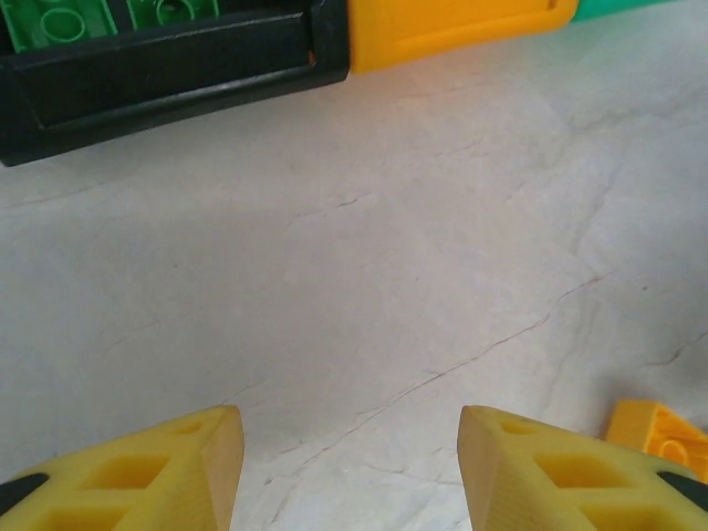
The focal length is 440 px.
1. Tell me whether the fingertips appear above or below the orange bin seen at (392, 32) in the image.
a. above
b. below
b
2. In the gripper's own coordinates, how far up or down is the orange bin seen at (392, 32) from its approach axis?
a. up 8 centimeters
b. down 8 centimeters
a
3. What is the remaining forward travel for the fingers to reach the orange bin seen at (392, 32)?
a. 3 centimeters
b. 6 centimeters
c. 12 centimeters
c
